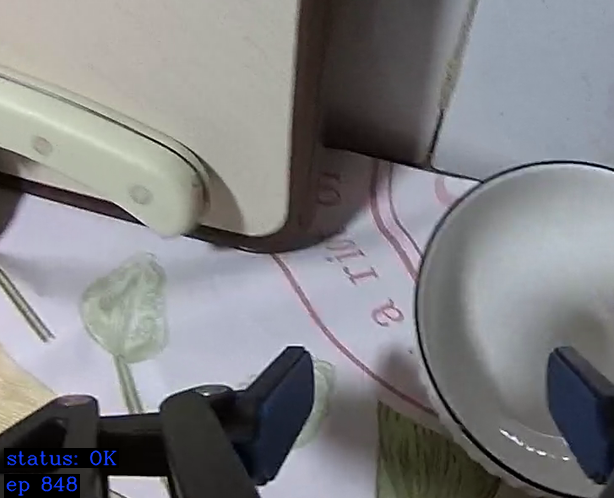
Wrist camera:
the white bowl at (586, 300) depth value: 216 mm.
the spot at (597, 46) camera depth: 199 mm.
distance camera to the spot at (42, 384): 221 mm.
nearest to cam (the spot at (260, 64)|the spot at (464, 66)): The spot at (260, 64).
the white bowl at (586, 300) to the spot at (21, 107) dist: 212 mm.
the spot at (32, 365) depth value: 224 mm.
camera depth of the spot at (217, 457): 85 mm.
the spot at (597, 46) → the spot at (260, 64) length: 120 mm.
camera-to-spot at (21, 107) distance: 197 mm.
